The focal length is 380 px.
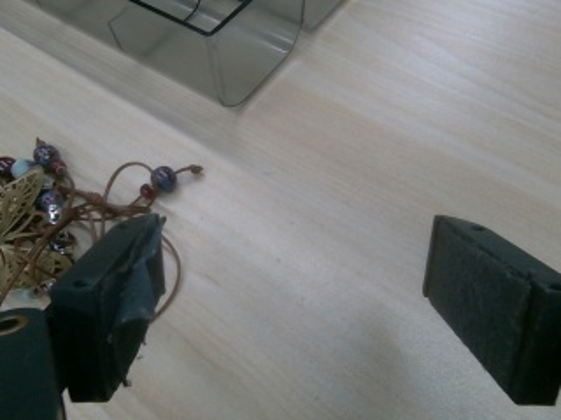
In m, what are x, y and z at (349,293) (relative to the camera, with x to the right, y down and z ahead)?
(0.024, 0.029, 0.133)

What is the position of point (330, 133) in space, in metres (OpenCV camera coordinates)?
(0.021, -0.032, 0.164)

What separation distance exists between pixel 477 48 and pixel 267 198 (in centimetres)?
13.0

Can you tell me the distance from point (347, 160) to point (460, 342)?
0.253ft

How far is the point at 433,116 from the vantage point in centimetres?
16.8

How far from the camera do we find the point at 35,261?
0.414 feet

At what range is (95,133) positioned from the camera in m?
0.164

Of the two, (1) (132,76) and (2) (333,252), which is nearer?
(2) (333,252)

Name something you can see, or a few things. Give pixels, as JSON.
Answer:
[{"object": "necklace", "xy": [20, 217]}]

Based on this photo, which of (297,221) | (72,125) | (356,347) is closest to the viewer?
(356,347)

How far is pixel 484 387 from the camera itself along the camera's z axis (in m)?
0.120

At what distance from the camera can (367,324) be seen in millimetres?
128

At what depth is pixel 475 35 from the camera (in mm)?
191

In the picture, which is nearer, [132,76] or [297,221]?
[297,221]

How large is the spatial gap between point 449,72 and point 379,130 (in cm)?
4.9

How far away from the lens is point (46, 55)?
18.8cm

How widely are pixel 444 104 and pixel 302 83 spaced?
0.208 ft

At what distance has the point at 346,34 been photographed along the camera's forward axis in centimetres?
19.2
